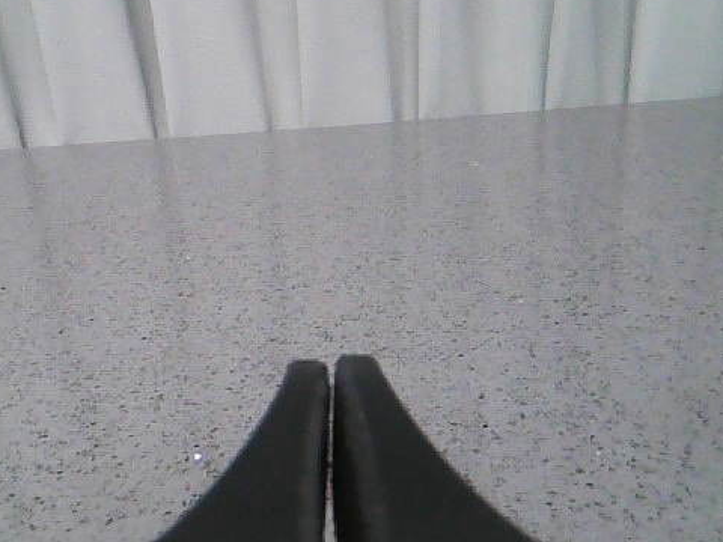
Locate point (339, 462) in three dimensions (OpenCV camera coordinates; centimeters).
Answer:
(-0.3, 2.7, 10.7)

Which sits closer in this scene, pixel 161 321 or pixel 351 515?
pixel 351 515

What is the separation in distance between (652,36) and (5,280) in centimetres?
63.1

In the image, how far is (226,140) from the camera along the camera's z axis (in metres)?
0.718

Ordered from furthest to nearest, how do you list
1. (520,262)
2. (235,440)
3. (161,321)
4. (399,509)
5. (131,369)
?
(520,262), (161,321), (131,369), (235,440), (399,509)

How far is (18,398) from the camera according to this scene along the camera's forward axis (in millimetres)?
338

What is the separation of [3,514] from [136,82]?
529mm

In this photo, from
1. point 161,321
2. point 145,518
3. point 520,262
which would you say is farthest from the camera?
point 520,262

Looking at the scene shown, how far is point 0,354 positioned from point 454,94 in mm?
516

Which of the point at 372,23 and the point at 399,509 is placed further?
the point at 372,23

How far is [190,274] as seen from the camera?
0.448m

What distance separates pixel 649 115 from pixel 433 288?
418 millimetres

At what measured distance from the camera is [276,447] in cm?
9.0

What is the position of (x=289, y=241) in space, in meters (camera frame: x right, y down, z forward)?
(-0.047, -0.019, 0.488)

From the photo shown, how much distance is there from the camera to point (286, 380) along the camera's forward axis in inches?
4.35

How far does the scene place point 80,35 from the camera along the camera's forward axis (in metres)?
0.689

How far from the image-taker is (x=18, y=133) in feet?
2.396

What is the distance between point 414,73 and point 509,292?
1.310 ft

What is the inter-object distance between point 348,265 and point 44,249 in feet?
0.695

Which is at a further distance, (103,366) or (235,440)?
(103,366)

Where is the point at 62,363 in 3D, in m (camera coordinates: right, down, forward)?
(-0.146, 0.045, 0.363)

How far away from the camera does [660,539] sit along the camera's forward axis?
24.9 centimetres

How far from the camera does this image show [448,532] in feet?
0.244
